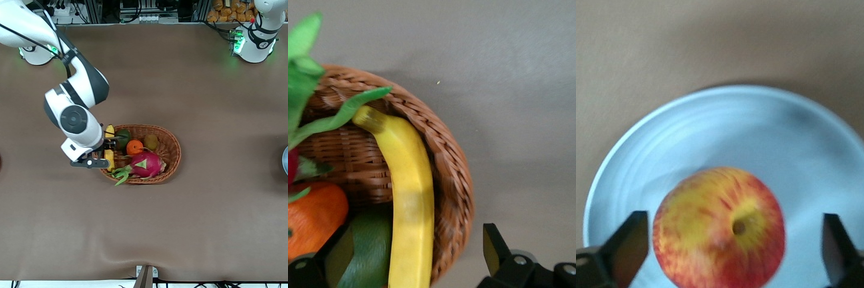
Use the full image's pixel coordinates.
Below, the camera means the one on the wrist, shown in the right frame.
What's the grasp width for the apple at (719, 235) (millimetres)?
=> 55 mm or so.
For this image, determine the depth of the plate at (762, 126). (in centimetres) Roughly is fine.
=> The plate at (762, 126) sits about 21 cm away.
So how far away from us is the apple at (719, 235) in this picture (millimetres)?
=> I'd say 128 mm.
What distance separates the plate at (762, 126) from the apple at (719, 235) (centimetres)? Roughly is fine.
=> Estimated: 10 cm.
